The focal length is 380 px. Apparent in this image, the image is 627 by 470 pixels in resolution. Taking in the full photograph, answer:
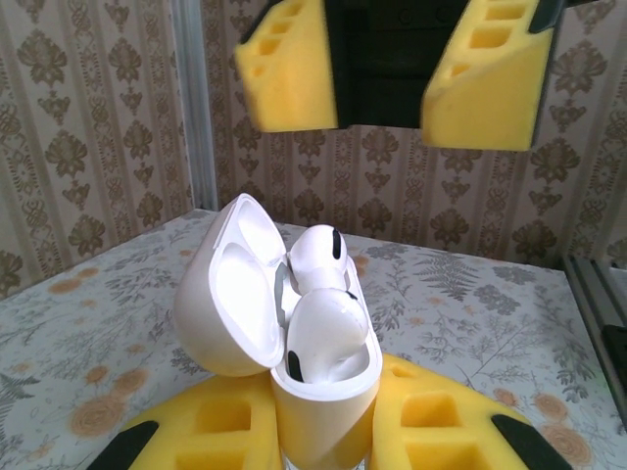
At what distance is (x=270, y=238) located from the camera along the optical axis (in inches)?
4.00

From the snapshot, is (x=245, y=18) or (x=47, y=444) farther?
(x=245, y=18)

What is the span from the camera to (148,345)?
0.42m

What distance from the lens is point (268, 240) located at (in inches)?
3.96

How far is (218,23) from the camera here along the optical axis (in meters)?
0.73

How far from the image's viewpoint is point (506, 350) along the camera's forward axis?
1.386 feet

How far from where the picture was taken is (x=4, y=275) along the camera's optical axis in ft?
1.74

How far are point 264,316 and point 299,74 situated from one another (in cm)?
10.8

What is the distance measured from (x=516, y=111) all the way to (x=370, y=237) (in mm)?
667

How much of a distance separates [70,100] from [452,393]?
2.263 feet

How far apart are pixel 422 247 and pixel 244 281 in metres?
0.62

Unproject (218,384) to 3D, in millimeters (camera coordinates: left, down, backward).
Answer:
(19, 28, -73)

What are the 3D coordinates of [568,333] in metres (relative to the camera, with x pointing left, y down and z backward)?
(-0.300, 0.116, -0.450)

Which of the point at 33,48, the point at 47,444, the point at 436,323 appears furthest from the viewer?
the point at 33,48

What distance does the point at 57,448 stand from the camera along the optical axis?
0.30m

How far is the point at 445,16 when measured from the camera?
15.3 centimetres

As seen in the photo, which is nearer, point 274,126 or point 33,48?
point 274,126

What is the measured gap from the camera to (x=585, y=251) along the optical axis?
2.043 ft

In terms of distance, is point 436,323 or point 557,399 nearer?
point 557,399

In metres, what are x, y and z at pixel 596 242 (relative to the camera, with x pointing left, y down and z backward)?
(-0.452, 0.011, -0.612)

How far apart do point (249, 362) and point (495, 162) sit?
25.94 inches

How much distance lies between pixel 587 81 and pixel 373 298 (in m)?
0.43

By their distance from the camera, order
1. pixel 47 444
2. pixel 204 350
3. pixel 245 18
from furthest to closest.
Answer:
pixel 245 18 → pixel 47 444 → pixel 204 350
